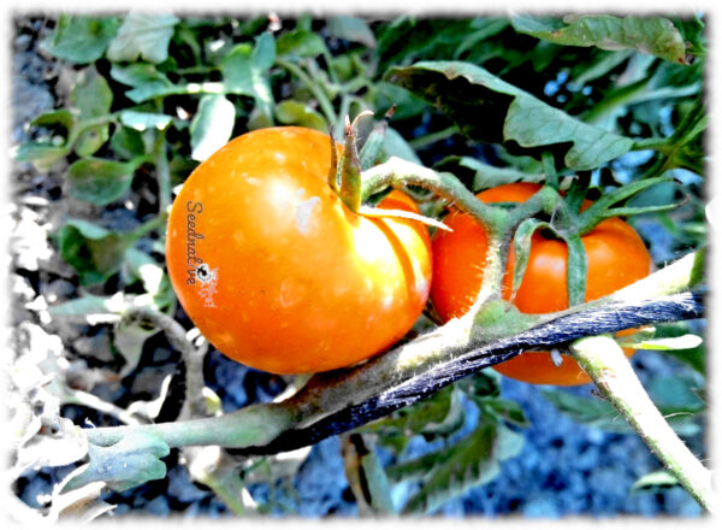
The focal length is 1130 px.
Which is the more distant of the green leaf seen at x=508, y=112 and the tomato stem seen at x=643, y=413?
The green leaf.

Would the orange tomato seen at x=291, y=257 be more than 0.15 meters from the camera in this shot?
Yep.

